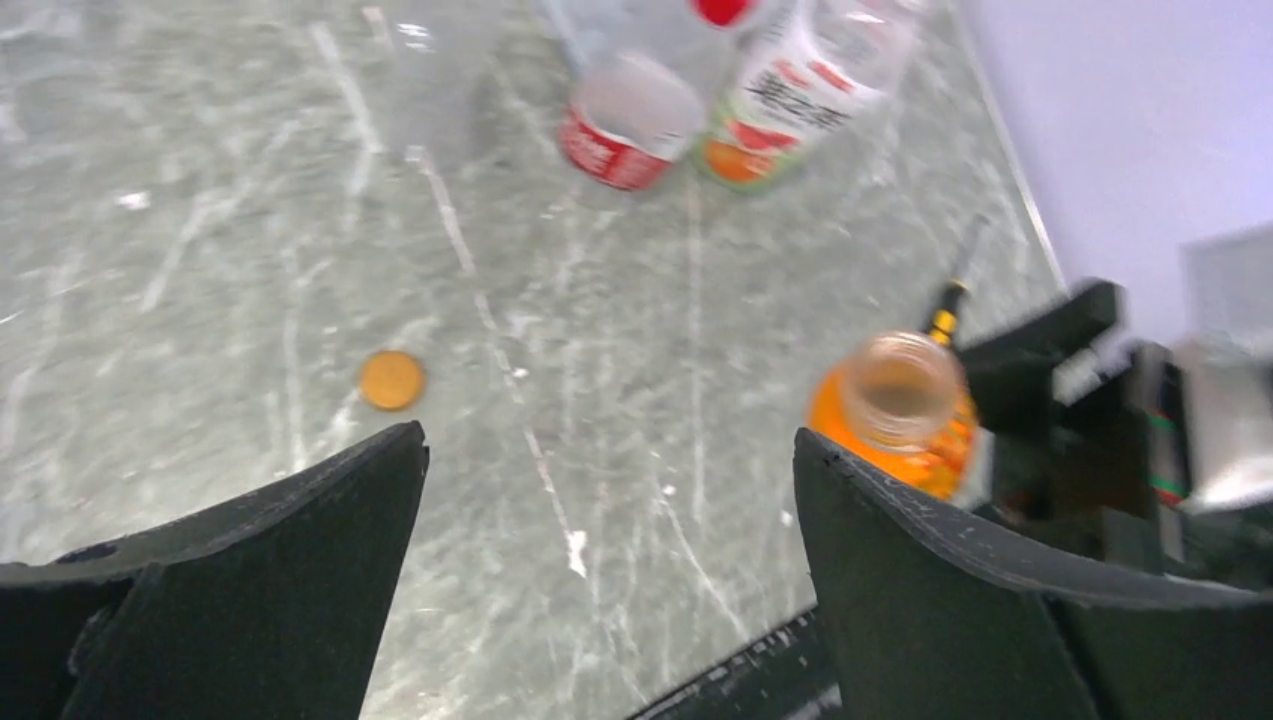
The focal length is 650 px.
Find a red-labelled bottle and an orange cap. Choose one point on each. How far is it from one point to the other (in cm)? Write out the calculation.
Red-labelled bottle: at (631, 128), depth ≈ 40.5 cm
Orange cap: at (392, 380), depth ≈ 42.4 cm
Gap in the image plane ≈ 22.3 cm
Depth gap = 42.4 - 40.5 = 1.9 cm
Distance = √(gap in the image plane² + depth gap²) = √(22.3² + 1.9²) = 22.4 cm
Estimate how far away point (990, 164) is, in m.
0.687
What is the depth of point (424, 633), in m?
0.417
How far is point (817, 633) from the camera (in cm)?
52.0
